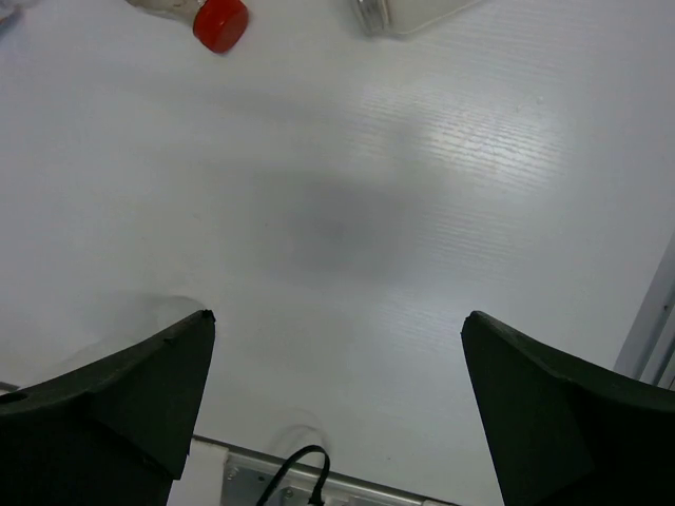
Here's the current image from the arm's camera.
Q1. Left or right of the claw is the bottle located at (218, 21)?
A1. Easy: left.

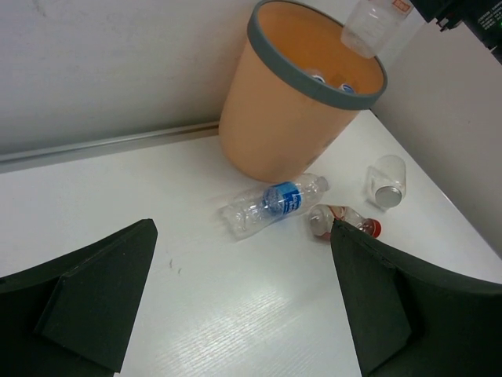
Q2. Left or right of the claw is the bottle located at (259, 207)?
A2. Easy: right.

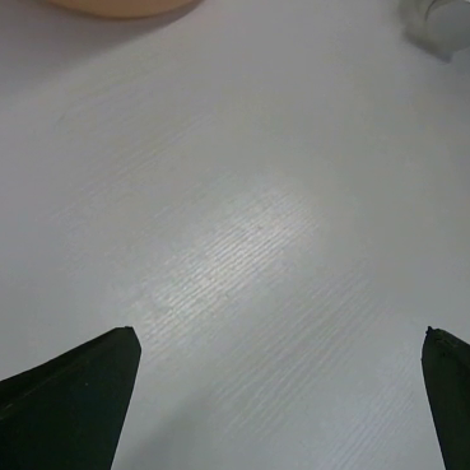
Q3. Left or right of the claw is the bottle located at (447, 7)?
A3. Easy: right.

